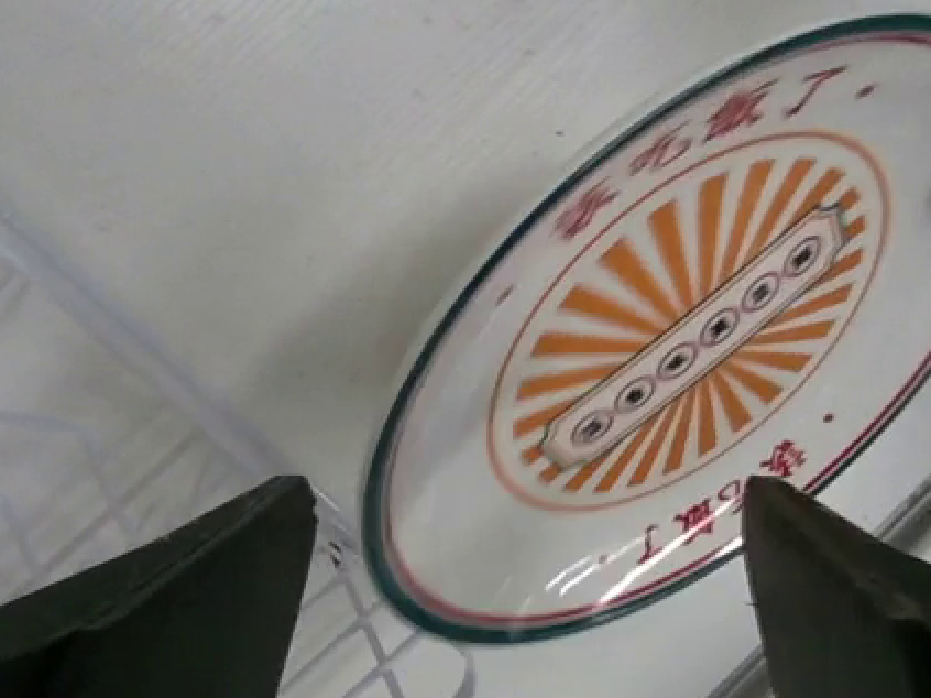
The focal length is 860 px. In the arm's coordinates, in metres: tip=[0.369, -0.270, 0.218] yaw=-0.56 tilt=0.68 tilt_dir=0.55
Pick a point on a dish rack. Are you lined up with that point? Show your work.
Dish rack: pixel (27, 441)
Spot straight below the gripper: (466, 427)
Gap right in the picture: about -0.122 m
Gap up in the picture: about -0.042 m
Picture right, in the arm's axes = (cos(yaw), sin(yaw)) = (cos(-0.56), sin(-0.56)) = (0.847, -0.531)
Picture up, in the arm's axes = (-sin(yaw), cos(yaw)) = (0.531, 0.847)
Move = gap right * picture right + gap up * picture up = -0.122 * (0.847, -0.531) + (-0.042) * (0.531, 0.847) = (-0.126, 0.029) m
Target = tip + move = (0.369, -0.270) + (-0.126, 0.029) = (0.243, -0.241) m
Distance to move = sqrt((-0.126)^2 + 0.029^2) = 0.129 m
Lined up (within 0.02 m)? 0.129 >= 0.02, so no
